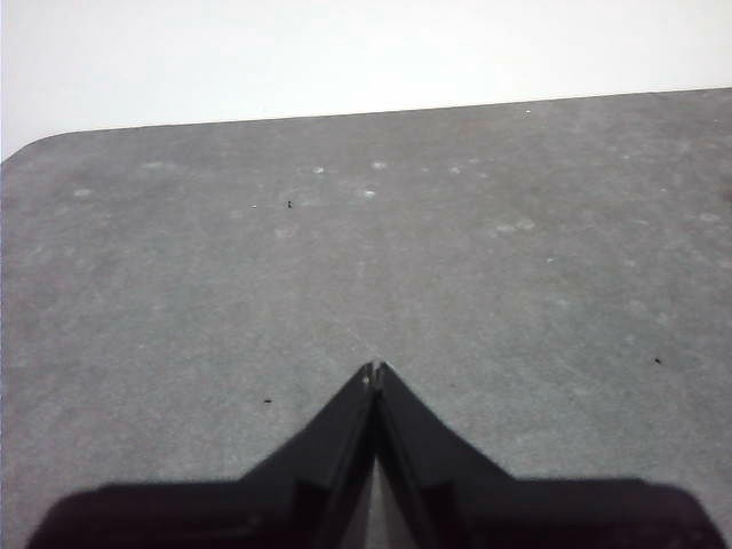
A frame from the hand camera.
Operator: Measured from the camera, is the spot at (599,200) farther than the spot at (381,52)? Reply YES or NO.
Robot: NO
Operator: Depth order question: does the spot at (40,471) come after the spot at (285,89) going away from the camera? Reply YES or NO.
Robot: NO
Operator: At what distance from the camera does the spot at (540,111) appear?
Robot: 0.702 m
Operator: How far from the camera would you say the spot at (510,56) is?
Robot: 0.711 m
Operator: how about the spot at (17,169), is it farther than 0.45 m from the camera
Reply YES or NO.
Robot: YES
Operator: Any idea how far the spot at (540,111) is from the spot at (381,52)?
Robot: 0.227 m
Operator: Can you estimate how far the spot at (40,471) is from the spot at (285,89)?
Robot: 0.572 m
